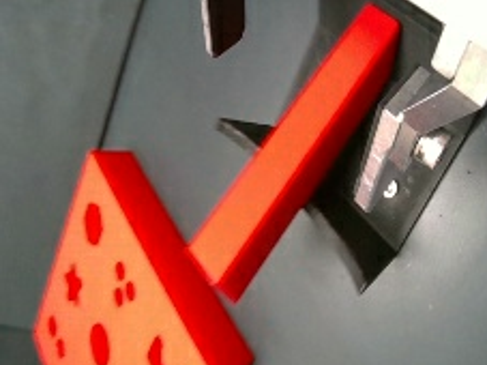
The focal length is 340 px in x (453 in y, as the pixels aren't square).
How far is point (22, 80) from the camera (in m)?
0.379
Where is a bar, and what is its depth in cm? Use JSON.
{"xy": [290, 155], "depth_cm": 17.6}
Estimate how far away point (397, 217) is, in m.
0.225
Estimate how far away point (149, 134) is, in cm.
37.6
